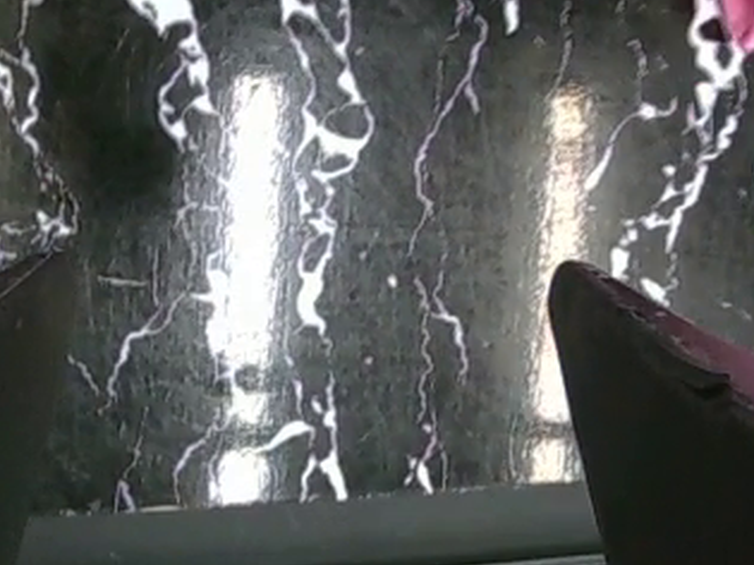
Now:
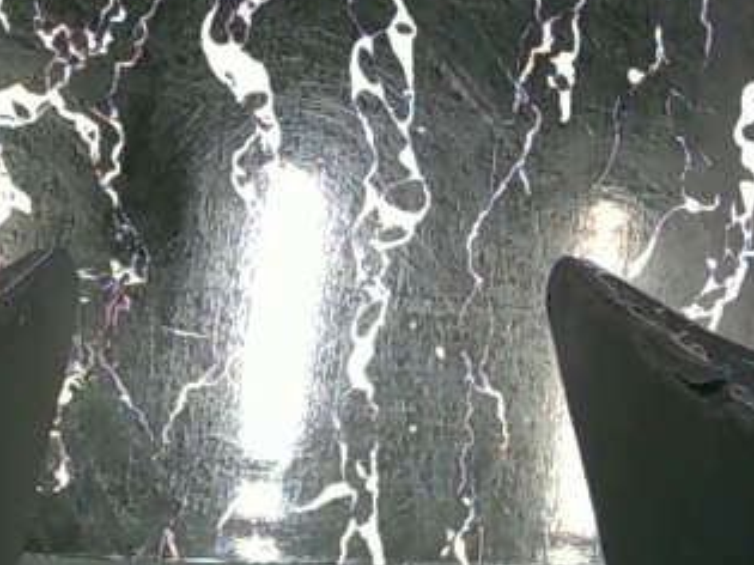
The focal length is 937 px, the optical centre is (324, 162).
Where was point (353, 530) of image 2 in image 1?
[313, 466]
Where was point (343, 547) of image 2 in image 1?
[304, 483]
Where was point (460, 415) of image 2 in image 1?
[417, 343]
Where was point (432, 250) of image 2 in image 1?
[378, 176]
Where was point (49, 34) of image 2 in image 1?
out of view
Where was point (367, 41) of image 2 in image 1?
out of view
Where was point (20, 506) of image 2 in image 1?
on the gripper
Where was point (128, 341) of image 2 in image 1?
hidden
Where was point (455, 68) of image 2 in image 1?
out of view
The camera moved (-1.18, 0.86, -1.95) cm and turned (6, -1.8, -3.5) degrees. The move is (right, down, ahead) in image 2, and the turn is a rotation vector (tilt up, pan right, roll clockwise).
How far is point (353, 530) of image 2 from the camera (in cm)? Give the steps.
Same point in image 1: (313, 466)
Lens distortion: small
With the camera's turn undone = (313, 466) rotated by (-6, 1.8, 3.5) degrees = (320, 578)
Parallax in y = 578 - 530 = 48 px
Pixels from centre = 578 - 162 = 416 px
Depth = (focal length * move down - pixels from centre * move ahead) / parallax = (937 * 0.86 - 416 * (-1.95)) / 48 = (805.82 - (-811.2)) / 48 = 1617.02 / 48 = 33.7 cm
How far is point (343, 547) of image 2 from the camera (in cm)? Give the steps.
Same point in image 1: (304, 483)
Lens distortion: small
With the camera's turn undone = (304, 483) rotated by (-6, 1.8, 3.5) degrees = (310, 596)
Parallax in y = 596 - 547 = 49 px
Pixels from centre = 596 - 162 = 434 px
Depth = (focal length * move down - pixels from centre * move ahead) / parallax = (937 * 0.86 - 434 * (-1.95)) / 49 = (805.82 - (-846.3)) / 49 = 1652.12 / 49 = 33.7 cm
